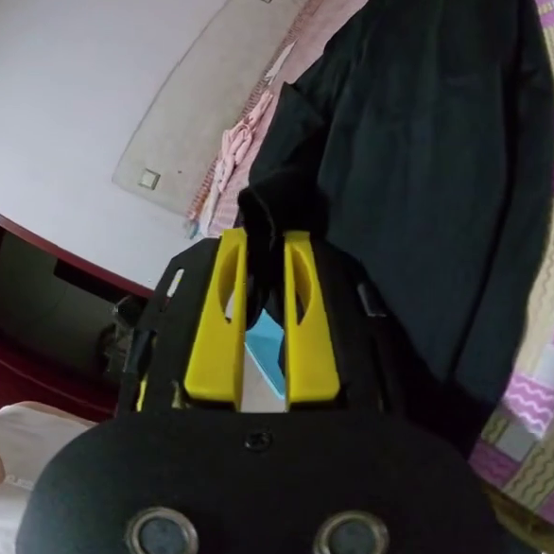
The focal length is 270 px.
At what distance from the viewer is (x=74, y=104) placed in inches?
42.66

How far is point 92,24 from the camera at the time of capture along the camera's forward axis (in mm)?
927

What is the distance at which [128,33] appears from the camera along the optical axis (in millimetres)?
1046

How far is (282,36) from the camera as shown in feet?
4.486

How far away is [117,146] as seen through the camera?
4.146 feet

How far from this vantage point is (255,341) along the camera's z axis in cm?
145.1

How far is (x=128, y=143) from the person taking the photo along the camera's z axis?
4.202 ft

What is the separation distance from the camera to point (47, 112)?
103.0 cm

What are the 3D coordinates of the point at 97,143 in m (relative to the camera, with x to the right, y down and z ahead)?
(-1.052, -0.743, 1.215)

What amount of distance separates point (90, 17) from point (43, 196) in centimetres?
122.2

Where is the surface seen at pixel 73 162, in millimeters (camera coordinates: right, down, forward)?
(-1200, -627, 1192)

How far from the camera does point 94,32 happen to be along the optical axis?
95.8 cm

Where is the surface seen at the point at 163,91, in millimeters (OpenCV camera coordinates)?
(-683, -1084, 1253)

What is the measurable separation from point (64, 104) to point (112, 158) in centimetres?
49.3
